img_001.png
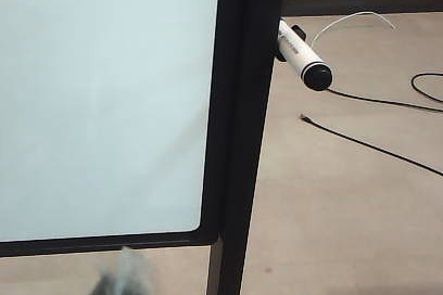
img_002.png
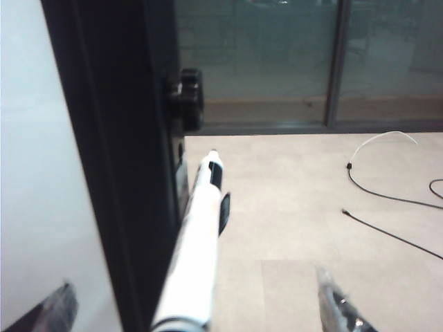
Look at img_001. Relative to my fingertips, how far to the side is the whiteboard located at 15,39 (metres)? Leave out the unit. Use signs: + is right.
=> -0.085
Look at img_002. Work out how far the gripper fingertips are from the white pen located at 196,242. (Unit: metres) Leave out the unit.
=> 0.020
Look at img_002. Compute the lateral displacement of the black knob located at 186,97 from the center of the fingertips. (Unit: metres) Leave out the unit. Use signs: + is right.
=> -0.005
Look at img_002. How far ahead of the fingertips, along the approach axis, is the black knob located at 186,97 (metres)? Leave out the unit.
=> 0.042
